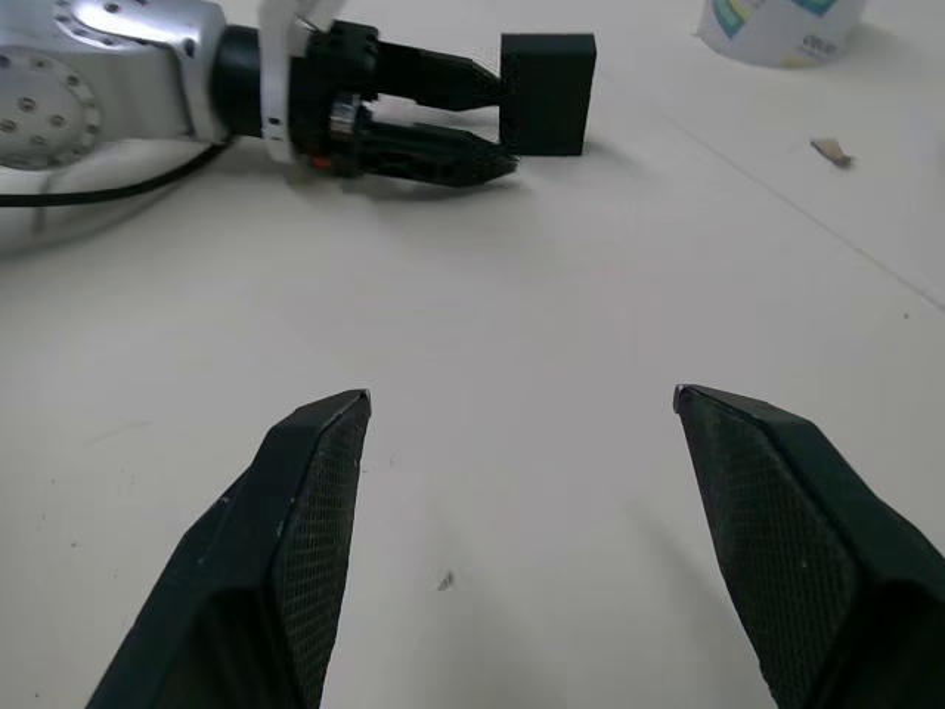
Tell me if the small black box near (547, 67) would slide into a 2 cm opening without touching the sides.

no

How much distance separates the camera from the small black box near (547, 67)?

about 10.5 in

